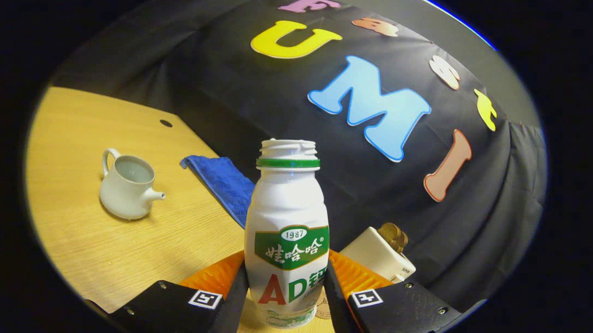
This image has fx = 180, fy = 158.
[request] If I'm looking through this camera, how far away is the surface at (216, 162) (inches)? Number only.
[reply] 19.6
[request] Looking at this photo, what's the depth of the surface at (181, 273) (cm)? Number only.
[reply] 14.9
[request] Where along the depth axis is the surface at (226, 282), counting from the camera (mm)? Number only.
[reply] 76
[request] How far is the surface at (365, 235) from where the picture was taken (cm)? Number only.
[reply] 42.5
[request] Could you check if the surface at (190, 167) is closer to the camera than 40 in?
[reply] Yes
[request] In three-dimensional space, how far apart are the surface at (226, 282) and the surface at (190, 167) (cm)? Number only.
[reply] 41.7
